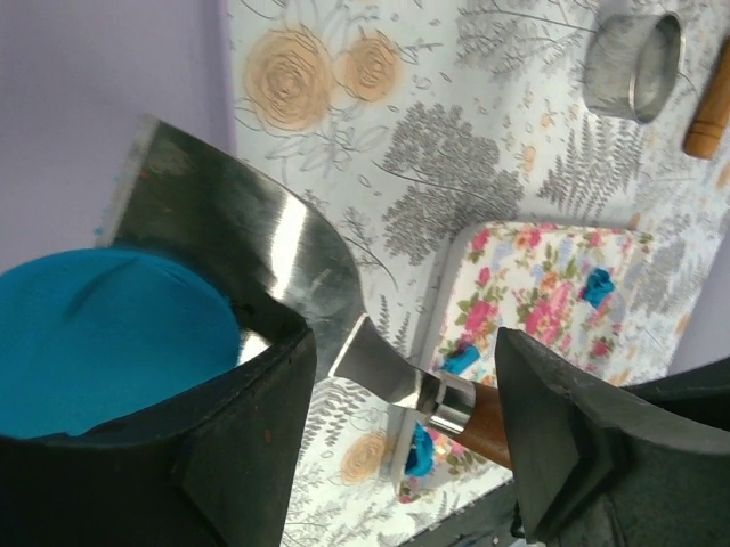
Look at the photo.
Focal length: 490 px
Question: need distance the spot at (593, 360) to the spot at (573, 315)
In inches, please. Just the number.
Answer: 4.2

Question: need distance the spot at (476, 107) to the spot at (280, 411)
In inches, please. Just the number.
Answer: 8.5

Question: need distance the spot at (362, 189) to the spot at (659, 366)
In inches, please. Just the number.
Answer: 26.6

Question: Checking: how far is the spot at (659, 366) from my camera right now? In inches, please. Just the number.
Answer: 28.0

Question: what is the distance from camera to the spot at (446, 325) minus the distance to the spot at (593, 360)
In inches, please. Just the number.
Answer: -7.5

